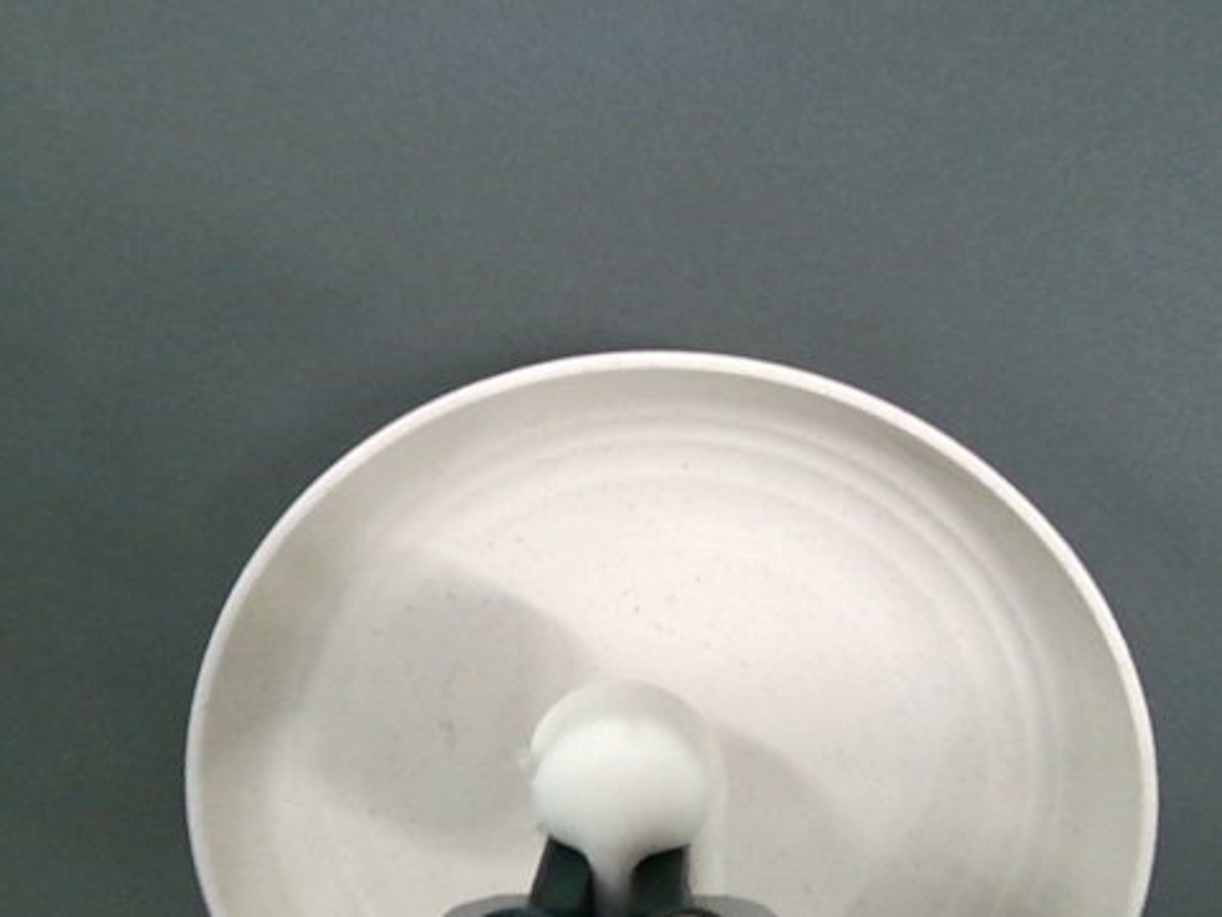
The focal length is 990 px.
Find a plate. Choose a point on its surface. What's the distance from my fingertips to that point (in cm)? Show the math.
Where the fingertips would meet: at (625, 901), depth ≈ 16.4 cm
Plate: at (726, 531), depth ≈ 21.1 cm
Ahead = object depth - fingertip depth = 21.1 - 16.4 = 4.7 cm
Right of the fingertips ≈ 1.9 cm
Down from the fingertips ≈ -6.2 cm
Distance = √(ahead² + right² + down²) = √(4.7² + 1.9² + (-6.2)²) = 8.0 cm
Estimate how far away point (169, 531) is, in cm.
22.5
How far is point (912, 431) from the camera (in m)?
0.180
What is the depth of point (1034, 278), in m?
0.202
